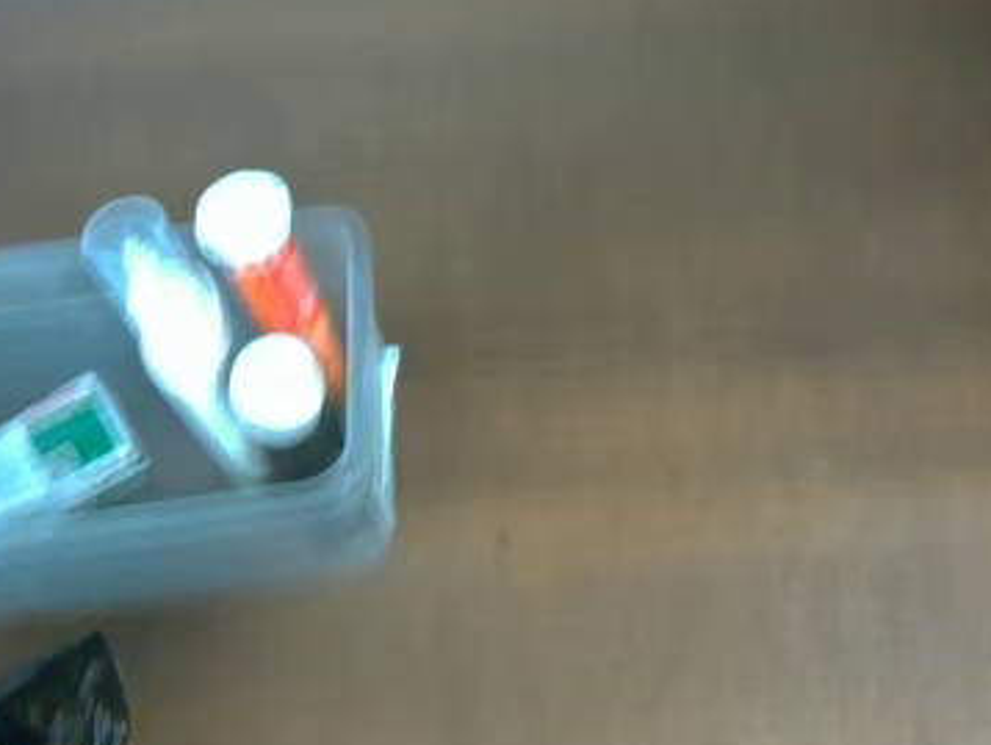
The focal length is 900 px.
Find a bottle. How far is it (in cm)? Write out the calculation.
Location: (289, 414)
Edges: (241, 424), (326, 391)
Size in the image = sqrt((326 - 241)^2 + (424 - 391)^2) = 91 px
Real size ≈ 3.2 cm
Distance from the camera = focal length * real size / size in the image = 900 * 3.2 / 91 = 31.6 cm
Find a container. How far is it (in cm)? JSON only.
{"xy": [12, 328], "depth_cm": 42.2}
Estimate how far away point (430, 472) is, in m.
0.42
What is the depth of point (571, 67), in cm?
56.7
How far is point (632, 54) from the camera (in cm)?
57.0
